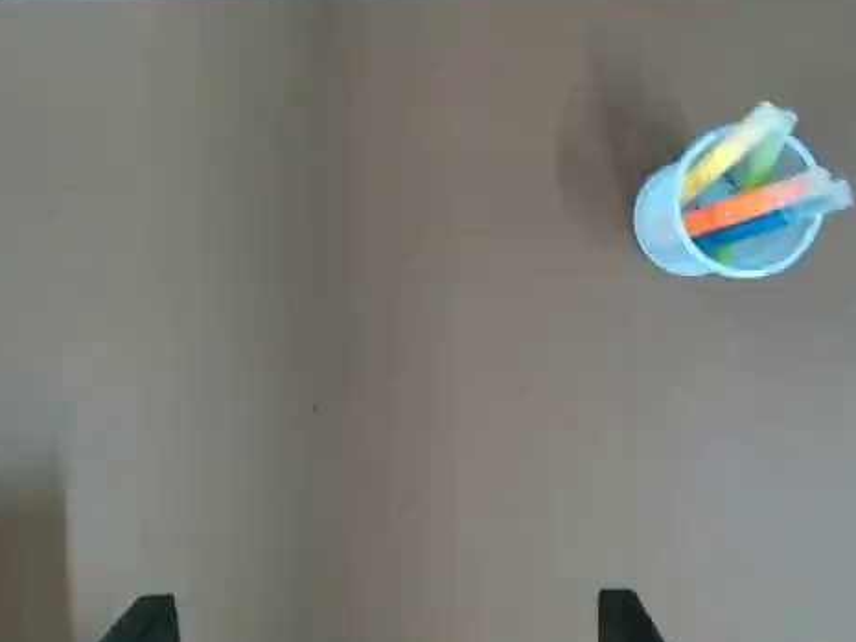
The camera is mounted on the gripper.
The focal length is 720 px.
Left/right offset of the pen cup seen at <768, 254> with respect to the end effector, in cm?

21.0 cm right.

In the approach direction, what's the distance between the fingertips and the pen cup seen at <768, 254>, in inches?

11.2 in.

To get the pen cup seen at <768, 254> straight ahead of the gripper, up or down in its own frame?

Up.

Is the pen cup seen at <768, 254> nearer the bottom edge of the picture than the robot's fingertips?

No.

